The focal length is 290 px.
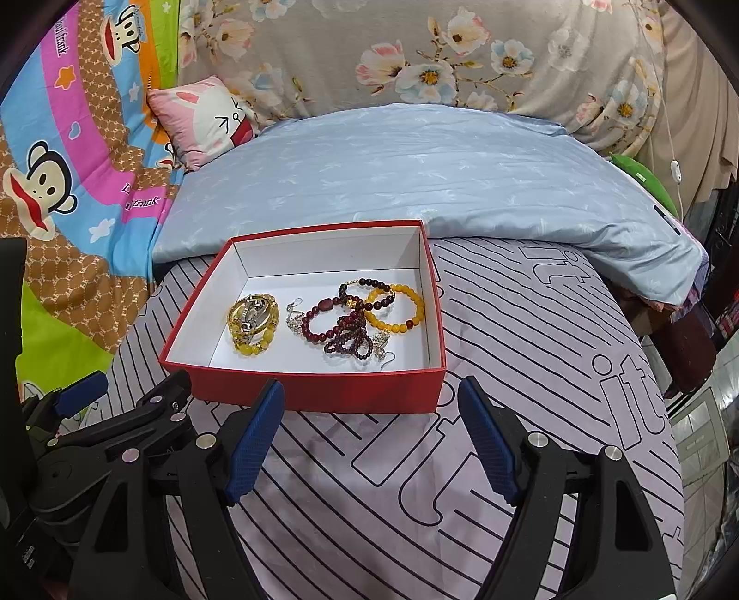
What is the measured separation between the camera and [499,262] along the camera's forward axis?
33.1 cm

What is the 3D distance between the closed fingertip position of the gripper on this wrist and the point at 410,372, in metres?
0.05

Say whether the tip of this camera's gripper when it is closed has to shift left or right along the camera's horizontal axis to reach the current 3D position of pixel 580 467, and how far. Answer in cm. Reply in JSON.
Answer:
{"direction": "right", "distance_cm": 6.5}

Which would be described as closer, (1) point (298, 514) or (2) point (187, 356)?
(1) point (298, 514)

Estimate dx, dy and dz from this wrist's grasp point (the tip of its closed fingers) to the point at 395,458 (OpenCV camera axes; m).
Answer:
(0.017, 0.074, 0.066)

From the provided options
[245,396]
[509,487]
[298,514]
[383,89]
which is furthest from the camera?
[383,89]

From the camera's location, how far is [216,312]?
0.933ft

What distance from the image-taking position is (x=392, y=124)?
738mm

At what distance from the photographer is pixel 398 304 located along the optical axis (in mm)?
299

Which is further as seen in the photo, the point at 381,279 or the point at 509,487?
the point at 381,279

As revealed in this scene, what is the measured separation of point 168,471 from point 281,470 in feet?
0.50

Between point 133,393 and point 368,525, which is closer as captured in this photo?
point 368,525

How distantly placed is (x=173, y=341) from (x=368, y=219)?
0.882 feet

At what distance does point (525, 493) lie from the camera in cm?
5.7

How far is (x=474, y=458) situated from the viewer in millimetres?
186

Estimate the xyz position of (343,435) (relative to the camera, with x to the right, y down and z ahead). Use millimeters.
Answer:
(-21, 98, 210)

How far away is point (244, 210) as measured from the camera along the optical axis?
16.53 inches

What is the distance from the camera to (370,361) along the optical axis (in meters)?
0.26

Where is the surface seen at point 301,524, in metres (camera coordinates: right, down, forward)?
(-0.051, 0.156, 0.162)

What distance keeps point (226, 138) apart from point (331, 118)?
1.227 ft

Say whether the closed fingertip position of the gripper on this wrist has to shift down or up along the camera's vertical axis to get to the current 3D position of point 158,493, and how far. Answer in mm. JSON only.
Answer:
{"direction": "down", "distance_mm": 22}

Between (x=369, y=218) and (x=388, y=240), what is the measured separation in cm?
6.6

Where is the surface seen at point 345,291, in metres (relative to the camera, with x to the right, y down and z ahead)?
(-0.027, -0.020, 0.303)

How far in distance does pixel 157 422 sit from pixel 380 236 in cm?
27.4

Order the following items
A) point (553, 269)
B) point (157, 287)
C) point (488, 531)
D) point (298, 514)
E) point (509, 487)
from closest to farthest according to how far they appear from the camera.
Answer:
point (509, 487) → point (488, 531) → point (298, 514) → point (553, 269) → point (157, 287)

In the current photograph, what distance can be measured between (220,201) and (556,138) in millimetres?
1076

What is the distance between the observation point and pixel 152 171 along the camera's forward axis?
51.9 centimetres
